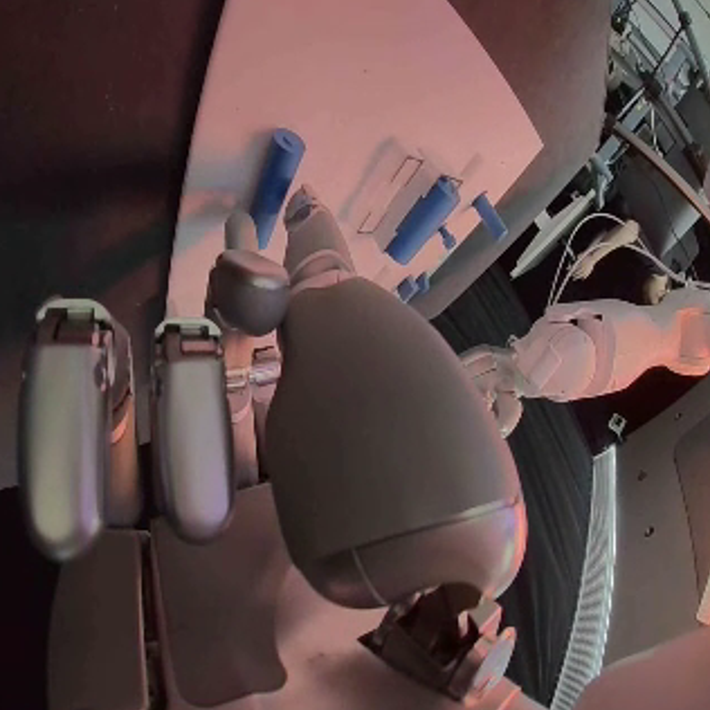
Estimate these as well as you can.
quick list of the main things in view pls robot hand, second robot arm, table, blue parts, cables
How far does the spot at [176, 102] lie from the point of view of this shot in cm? The spot at [176, 102] appears at a camera distance of 7.3 cm.
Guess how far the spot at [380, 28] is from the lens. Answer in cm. The camera is separated from the spot at [380, 28] by 9.0 cm.
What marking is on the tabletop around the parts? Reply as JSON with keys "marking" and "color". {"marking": "thin rectangular outlines", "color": "dark"}
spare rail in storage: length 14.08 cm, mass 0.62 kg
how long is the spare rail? The spare rail is 14.08 cm long.
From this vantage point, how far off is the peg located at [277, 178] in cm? The z-distance from the camera to the peg located at [277, 178] is 10.5 cm.
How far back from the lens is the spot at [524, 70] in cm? The distance from the camera to the spot at [524, 70] is 16.4 cm.
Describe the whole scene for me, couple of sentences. A robot hand with rounded grey finger segments fills the foreground, reaching over a pale table with a pinkish tint. Several blue parts, including a couple of cylinders, are at the table, and another robotic arm comes in from the right. Cables and other equipment show in the background at upper right.
